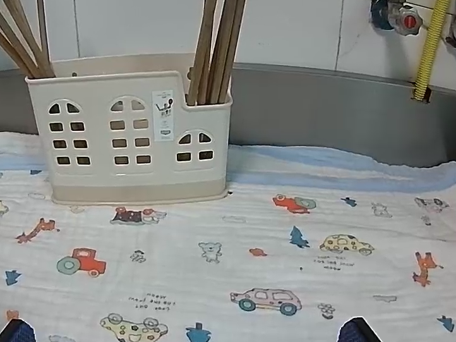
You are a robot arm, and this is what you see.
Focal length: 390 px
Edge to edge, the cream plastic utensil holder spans 187 millimetres.
